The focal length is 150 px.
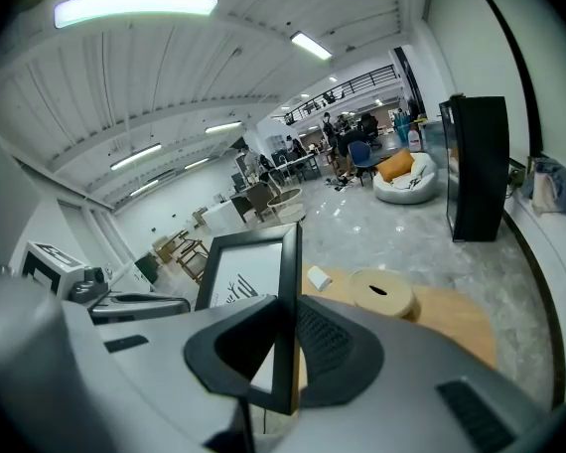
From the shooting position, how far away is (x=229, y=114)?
12.020 ft

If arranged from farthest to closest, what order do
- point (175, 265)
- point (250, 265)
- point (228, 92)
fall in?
point (175, 265) > point (228, 92) > point (250, 265)

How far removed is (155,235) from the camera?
4.659 metres

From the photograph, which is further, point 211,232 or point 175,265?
point 211,232

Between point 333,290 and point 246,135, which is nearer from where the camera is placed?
point 333,290

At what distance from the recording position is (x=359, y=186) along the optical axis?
8.385 feet

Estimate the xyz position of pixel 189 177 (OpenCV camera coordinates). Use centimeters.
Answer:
(-355.0, -184.1, 496.4)

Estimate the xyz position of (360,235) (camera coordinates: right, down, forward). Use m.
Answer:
(0.819, 0.102, 1.461)

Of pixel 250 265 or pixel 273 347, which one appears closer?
pixel 273 347

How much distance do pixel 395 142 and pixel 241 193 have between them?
4.739 metres

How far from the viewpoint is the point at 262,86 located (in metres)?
2.821

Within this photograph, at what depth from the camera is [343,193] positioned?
2.620 meters

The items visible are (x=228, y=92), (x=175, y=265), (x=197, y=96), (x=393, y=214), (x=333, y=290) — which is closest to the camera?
(x=333, y=290)

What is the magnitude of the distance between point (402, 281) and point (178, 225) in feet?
20.861

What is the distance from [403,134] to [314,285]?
5184 millimetres

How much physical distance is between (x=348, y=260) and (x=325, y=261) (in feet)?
0.730

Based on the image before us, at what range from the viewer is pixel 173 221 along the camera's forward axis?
492.0 cm

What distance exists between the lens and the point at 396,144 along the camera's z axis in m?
3.355

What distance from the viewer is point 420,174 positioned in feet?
4.523

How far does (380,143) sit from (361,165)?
9.795 ft

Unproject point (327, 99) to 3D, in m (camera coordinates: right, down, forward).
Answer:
(1.671, -4.848, 4.535)

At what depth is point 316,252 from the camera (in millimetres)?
1575

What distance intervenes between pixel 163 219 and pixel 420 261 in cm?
676.8
